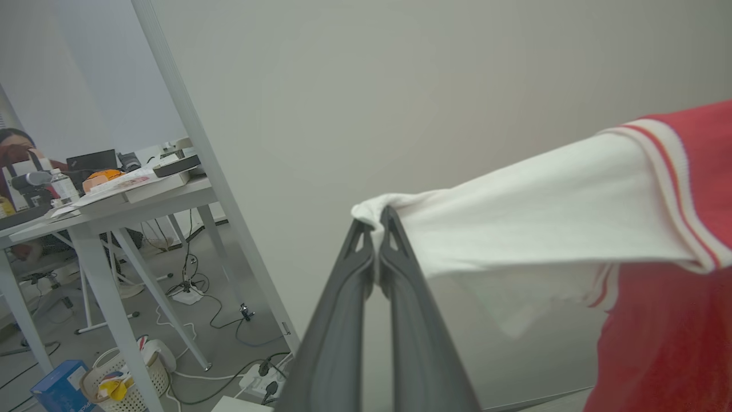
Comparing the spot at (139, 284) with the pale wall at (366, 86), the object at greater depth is the spot at (139, 284).
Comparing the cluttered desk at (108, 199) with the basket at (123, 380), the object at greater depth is the basket.
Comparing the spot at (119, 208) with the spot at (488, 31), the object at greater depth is the spot at (119, 208).
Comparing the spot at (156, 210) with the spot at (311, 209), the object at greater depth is the spot at (156, 210).
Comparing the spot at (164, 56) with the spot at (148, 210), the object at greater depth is the spot at (148, 210).
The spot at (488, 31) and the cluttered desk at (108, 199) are 69.1 cm apart.
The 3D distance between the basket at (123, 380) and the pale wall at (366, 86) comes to 117.9 cm.
